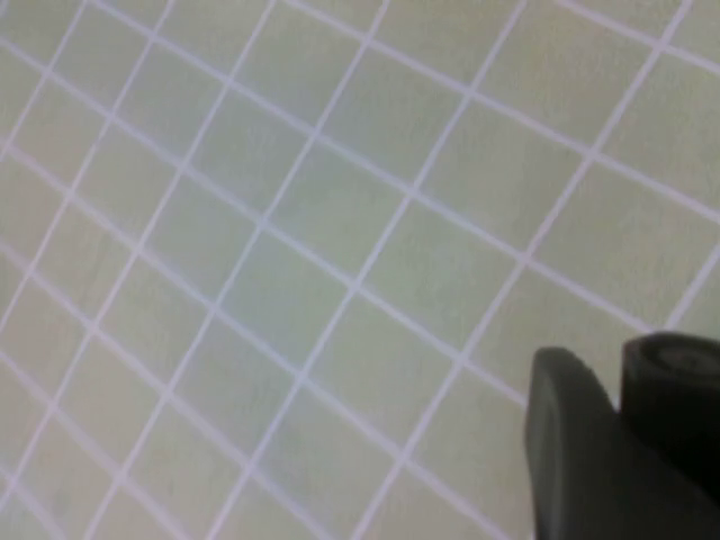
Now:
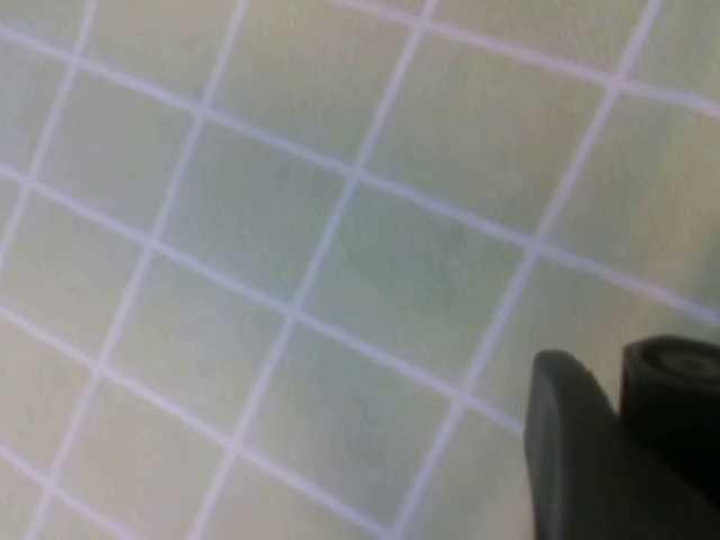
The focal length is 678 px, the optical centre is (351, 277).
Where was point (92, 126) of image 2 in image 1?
[372, 102]
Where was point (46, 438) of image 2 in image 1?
[301, 333]
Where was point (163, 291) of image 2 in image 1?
[415, 232]
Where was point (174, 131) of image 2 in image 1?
[442, 111]
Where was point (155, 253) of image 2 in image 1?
[412, 202]
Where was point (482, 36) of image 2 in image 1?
[710, 67]
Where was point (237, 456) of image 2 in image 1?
[462, 361]
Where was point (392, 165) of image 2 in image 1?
[623, 154]
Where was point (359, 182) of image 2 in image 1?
[593, 164]
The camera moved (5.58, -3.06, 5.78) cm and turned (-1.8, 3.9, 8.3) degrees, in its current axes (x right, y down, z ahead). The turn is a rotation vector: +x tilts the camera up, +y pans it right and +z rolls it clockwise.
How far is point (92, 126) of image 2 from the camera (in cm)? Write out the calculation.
In image 1: (372, 102)
Lens distortion: small
Corrected for the turn = (372, 102) rotated by (1.8, -3.9, -8.3) degrees = (299, 81)
Shift in x = 299 - 92 = 207 px
Pixels from centre = 299 - 351 = -52 px
Depth = (focal length · move right - pixels from centre · move ahead) / shift = (678 · 5.58 - (-52) · 5.78) / 207 = (3783.24 - (-300.56)) / 207 = 4083.8 / 207 = 19.7 cm
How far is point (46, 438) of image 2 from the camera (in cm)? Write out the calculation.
In image 1: (301, 333)
Lens distortion: small
Corrected for the turn = (301, 333) rotated by (1.8, -3.9, -8.3) degrees = (262, 322)
Shift in x = 262 - 46 = 216 px
Pixels from centre = 262 - 351 = -89 px
Depth = (focal length · move right - pixels from centre · move ahead) / shift = (678 · 5.58 - (-89) · 5.78) / 216 = (3783.24 - (-514.42)) / 216 = 4297.66 / 216 = 19.9 cm
